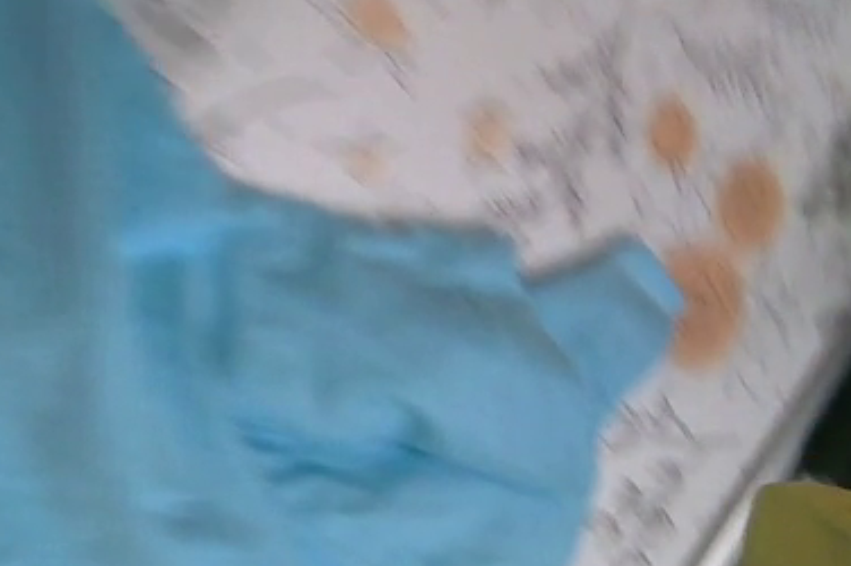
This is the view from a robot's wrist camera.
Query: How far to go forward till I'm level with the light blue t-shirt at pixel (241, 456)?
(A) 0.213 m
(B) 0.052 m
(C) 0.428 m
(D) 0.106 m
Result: (D)
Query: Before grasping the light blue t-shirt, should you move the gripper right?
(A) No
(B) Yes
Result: (A)
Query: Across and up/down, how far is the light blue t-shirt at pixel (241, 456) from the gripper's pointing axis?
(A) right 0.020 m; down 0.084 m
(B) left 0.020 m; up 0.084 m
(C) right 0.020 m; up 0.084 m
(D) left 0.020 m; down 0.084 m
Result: (D)
